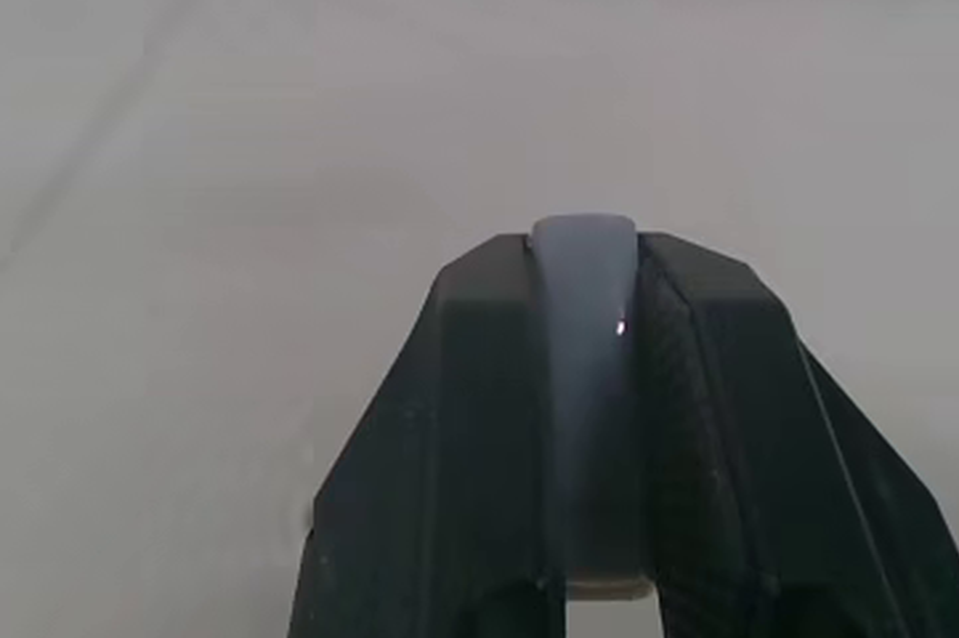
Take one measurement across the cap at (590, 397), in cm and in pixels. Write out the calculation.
Real span ≈ 3.1 cm
Endpoints: (582, 217), (599, 599)
Apparent span = √((599 − 582)² + (599 − 217)²) = 382 px
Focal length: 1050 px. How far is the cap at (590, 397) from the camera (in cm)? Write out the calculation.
Depth = focal length × real span / apparent span = 1050 × 3.1 / 382 = 8.5 cm
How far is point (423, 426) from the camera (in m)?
0.067
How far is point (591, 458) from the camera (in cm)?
8.1
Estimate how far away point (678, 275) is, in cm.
8.0
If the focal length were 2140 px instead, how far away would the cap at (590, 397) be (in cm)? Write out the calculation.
Depth = focal length × real span / apparent span = 2140 × 3.1 / 382 = 17.4 cm
